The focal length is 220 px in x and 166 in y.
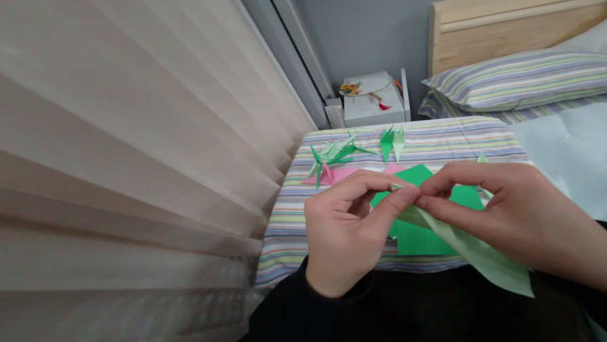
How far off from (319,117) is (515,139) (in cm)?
73.3

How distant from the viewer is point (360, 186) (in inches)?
6.19

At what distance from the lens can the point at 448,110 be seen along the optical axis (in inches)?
32.33

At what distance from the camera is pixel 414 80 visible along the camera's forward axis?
43.02 inches

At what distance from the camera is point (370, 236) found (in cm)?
14.4

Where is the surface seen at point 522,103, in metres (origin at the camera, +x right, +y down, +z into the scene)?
(0.752, -0.318, 0.564)

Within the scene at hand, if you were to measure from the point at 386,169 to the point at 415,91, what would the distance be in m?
1.142

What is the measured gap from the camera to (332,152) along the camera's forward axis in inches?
18.86

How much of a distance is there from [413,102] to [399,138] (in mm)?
1125

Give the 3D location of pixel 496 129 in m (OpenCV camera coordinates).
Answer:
(0.420, -0.122, 0.376)

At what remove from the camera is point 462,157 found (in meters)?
0.372

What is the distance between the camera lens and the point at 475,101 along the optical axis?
22.90 inches

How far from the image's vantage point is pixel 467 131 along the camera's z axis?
407mm

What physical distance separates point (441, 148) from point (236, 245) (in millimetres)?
447

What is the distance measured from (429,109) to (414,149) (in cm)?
88.5

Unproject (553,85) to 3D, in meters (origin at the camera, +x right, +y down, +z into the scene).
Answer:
(0.840, -0.392, 0.517)

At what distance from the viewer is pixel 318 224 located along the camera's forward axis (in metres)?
0.160

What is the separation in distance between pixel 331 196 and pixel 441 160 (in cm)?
34.9
